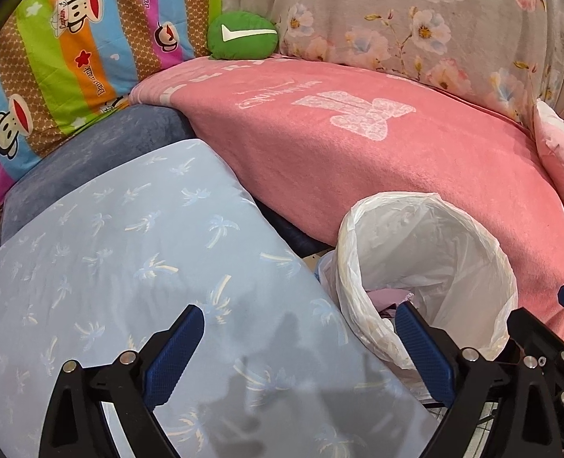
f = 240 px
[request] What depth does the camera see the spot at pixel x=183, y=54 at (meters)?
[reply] Looks like 0.847 metres.
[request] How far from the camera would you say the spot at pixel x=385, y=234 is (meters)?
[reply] Depth: 0.346 metres.
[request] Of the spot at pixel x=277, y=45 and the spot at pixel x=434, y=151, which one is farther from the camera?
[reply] Farther: the spot at pixel x=277, y=45
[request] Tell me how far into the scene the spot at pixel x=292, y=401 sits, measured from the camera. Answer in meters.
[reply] The spot at pixel x=292, y=401 sits about 0.161 metres away.
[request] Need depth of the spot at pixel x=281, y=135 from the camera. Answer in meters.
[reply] I'd estimate 0.427 metres.
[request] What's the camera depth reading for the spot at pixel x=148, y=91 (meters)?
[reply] Looks like 0.721 metres.
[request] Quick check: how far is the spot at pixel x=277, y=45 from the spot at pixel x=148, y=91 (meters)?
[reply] My estimate is 0.662 metres.
